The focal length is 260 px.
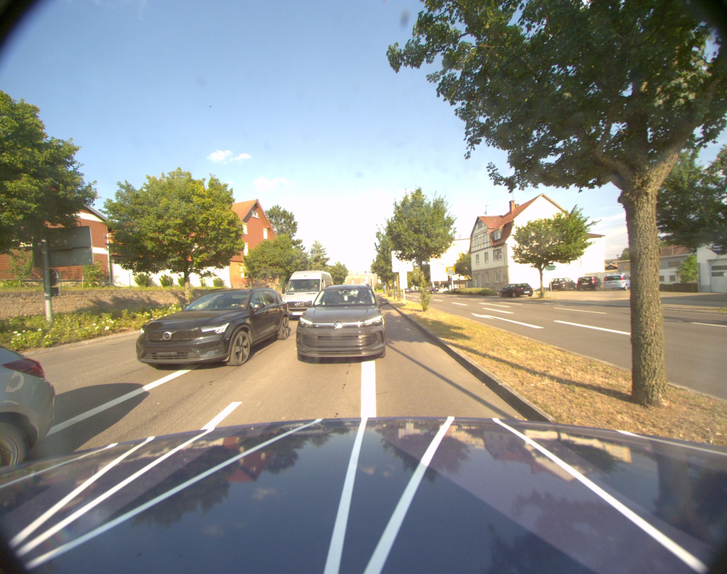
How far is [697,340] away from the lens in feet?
21.9

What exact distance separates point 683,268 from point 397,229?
4406 centimetres

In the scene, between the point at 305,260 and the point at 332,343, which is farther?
the point at 305,260

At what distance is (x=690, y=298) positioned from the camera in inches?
635

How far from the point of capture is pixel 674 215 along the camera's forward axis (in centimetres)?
1218

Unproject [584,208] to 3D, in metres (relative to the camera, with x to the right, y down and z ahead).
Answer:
(17.23, -6.34, 20.04)

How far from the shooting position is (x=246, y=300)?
6228 mm

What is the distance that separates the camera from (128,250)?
43.4 feet

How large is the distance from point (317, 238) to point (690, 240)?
48409 millimetres

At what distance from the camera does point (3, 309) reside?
13.5 meters

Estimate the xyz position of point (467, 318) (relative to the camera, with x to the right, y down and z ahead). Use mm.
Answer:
(4904, 1351, 12208)

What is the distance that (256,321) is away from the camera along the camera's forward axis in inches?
242

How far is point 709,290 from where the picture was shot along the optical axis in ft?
70.8

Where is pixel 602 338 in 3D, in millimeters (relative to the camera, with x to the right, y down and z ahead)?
(6632, 1357, 7143)

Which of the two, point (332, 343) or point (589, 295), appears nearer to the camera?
point (332, 343)

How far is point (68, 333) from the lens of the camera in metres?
7.95

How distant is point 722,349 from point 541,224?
18.2 m

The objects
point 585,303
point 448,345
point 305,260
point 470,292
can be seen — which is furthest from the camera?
point 305,260

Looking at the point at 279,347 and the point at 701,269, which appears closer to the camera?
the point at 279,347

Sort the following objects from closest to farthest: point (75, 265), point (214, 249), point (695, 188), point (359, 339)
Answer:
point (359, 339) → point (75, 265) → point (695, 188) → point (214, 249)

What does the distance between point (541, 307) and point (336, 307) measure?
14901mm

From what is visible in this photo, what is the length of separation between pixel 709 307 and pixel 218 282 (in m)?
38.3

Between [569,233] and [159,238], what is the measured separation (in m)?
26.7
